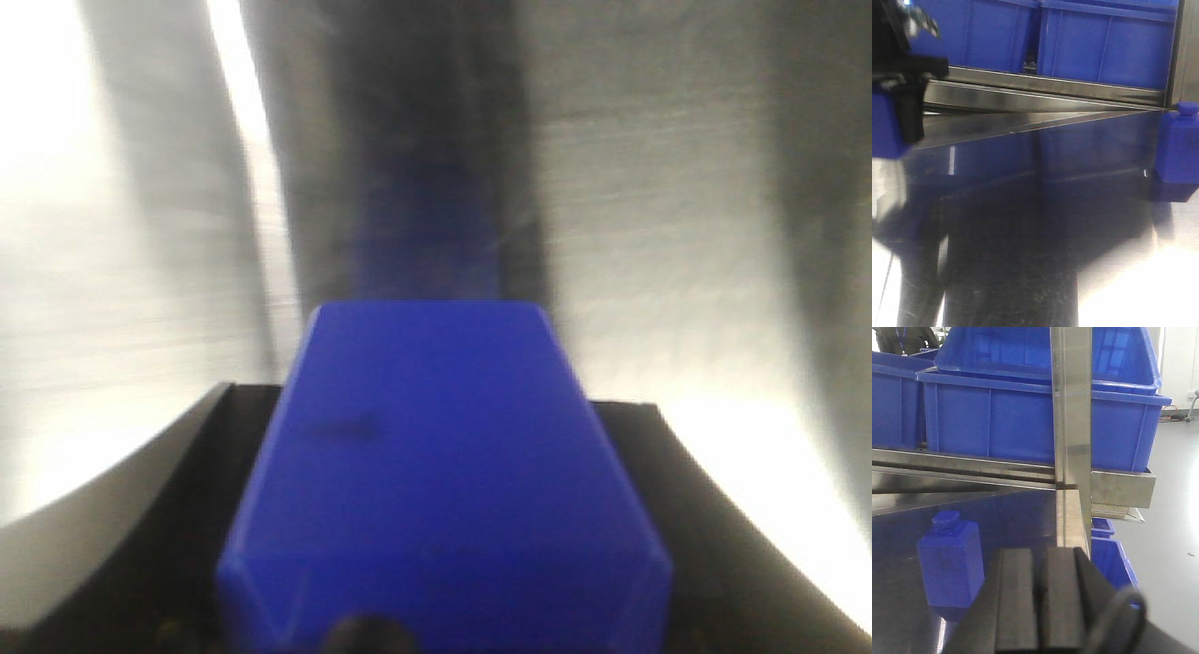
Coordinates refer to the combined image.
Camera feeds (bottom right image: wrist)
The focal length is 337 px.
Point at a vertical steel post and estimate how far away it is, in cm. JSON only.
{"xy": [1069, 430], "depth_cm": 56.7}
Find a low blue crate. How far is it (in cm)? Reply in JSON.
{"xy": [1110, 558], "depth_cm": 115.3}
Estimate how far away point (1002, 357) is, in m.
0.895
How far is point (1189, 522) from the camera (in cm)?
208.6
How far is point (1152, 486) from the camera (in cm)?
64.9
